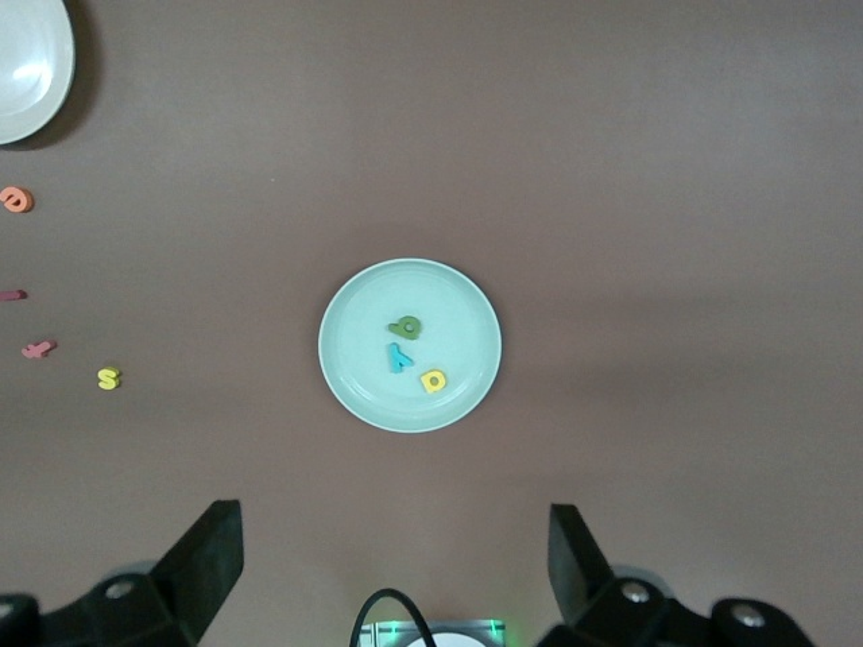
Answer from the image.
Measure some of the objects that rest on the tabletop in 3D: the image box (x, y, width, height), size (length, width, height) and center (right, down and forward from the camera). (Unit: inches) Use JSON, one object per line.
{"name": "turquoise plate", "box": [318, 259, 184, 174], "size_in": [7.7, 7.6, 0.6], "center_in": [-0.9, 1.0, 23.0]}

